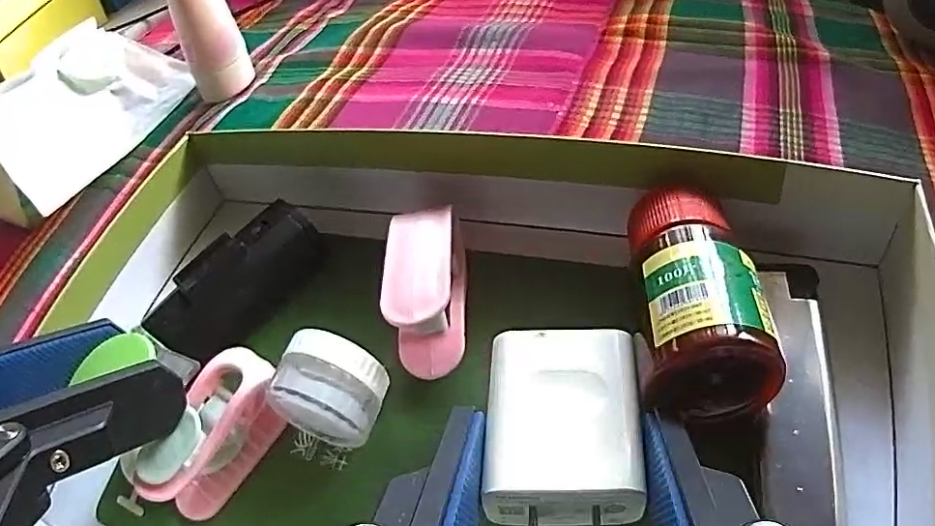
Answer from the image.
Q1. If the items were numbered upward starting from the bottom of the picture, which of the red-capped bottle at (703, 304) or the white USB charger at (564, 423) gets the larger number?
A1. The red-capped bottle.

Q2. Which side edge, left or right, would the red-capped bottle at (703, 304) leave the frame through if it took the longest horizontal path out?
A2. Left.

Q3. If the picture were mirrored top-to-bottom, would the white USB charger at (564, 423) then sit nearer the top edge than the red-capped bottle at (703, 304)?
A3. Yes.

